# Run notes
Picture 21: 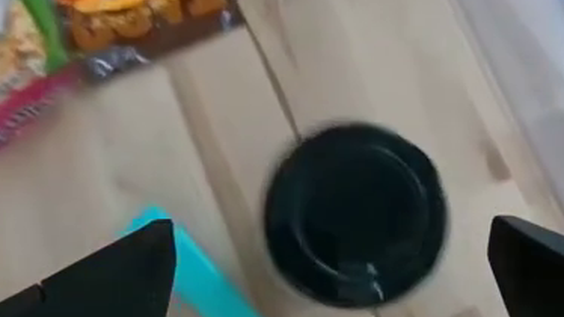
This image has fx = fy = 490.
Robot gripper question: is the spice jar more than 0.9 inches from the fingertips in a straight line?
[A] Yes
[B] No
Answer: B
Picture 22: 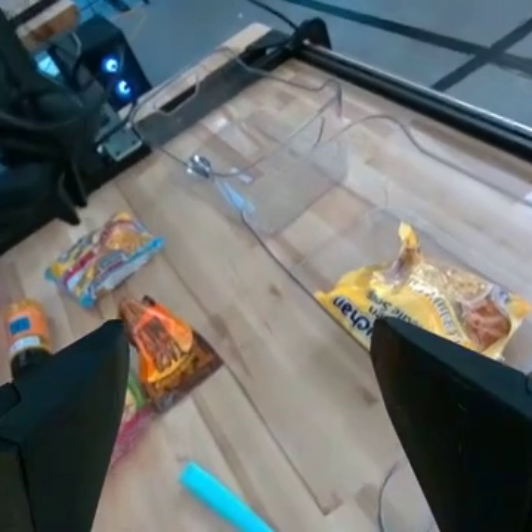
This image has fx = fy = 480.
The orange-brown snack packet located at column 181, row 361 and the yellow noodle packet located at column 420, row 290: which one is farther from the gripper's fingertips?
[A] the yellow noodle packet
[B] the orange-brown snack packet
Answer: B
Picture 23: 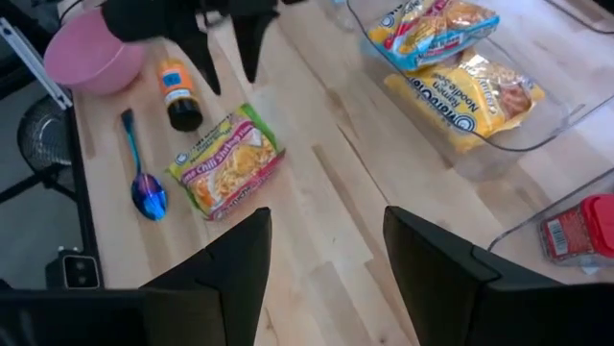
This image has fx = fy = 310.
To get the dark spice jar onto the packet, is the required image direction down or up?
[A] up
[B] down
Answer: A
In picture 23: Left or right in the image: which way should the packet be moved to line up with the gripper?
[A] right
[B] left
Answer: A
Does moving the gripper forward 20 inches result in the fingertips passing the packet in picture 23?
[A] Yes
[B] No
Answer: A
